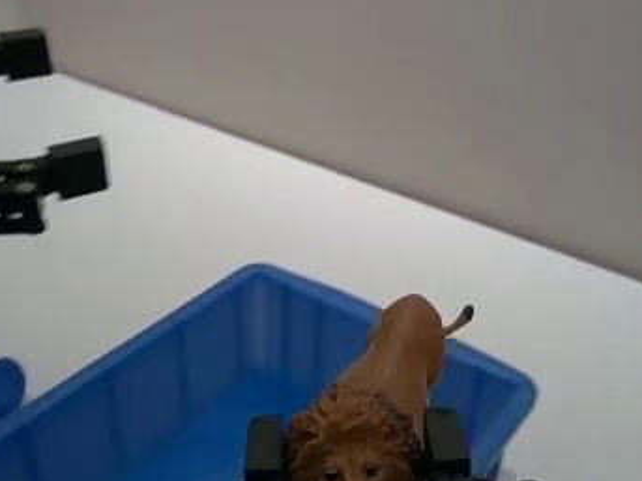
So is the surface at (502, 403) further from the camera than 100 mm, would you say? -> Yes.
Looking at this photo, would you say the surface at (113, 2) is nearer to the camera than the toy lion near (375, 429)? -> No.
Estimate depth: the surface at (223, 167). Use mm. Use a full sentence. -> Measured from the camera, the surface at (223, 167) is 696 mm away.
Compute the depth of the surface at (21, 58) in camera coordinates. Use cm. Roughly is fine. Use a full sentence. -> From the viewpoint of this photo, the surface at (21, 58) is 29 cm away.
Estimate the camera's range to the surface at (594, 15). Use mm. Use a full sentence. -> In camera coordinates, the surface at (594, 15) has a depth of 500 mm.
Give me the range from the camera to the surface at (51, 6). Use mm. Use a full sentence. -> The surface at (51, 6) sits 880 mm from the camera.
